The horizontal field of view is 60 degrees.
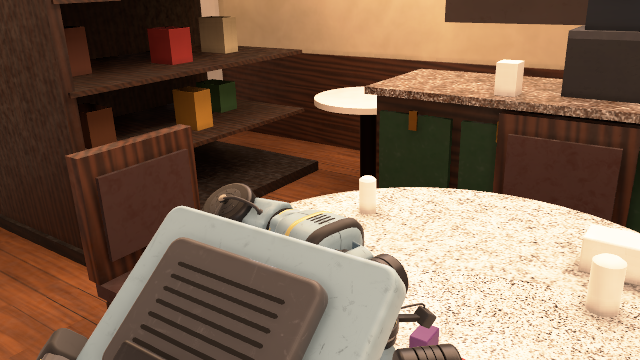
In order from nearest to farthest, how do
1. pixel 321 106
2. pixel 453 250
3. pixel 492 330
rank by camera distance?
1. pixel 492 330
2. pixel 453 250
3. pixel 321 106

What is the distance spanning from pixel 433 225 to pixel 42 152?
237.9cm

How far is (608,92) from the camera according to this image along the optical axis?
2188 mm

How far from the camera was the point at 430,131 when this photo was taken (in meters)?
2.52

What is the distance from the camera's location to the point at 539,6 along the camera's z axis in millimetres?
2818

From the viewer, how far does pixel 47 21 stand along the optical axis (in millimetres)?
2696

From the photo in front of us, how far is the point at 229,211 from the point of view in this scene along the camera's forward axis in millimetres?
914

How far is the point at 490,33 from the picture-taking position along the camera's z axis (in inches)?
162.79

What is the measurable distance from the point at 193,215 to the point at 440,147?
6.563ft

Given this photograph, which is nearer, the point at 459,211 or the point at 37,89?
the point at 459,211

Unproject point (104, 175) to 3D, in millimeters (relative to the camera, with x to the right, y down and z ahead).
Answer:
(-747, -16, 1923)

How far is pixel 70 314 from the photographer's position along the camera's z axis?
269.6cm

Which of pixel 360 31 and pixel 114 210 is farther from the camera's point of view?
pixel 360 31

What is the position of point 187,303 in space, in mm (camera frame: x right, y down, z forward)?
(-132, 123, 553)

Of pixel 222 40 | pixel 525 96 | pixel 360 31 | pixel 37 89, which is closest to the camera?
pixel 525 96

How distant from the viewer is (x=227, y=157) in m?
4.76

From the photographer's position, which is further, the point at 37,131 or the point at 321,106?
the point at 321,106

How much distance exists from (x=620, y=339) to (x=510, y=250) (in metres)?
0.42

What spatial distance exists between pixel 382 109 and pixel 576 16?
1.07m

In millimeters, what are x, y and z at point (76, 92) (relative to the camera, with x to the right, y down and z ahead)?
(-1251, -450, 2850)

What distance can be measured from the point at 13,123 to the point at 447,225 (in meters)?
2.68

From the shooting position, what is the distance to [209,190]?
4.02m

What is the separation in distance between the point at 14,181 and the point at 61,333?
3248 mm
